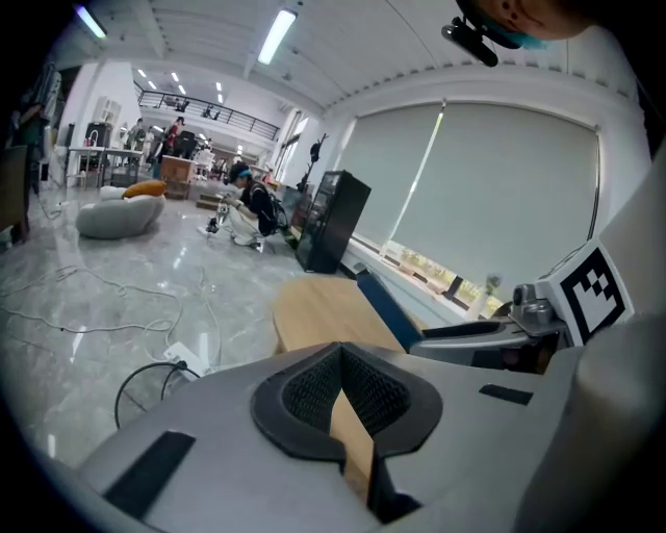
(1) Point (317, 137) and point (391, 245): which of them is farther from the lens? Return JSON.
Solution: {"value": "point (317, 137)"}
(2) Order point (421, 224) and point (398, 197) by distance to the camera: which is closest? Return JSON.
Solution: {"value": "point (421, 224)"}
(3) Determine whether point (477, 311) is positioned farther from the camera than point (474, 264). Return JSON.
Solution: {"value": false}
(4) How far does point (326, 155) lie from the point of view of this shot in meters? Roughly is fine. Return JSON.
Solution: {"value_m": 2.6}
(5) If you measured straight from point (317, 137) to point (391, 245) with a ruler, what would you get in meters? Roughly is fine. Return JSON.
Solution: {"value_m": 3.0}
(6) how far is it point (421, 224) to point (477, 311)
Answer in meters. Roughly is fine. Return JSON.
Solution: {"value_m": 0.9}
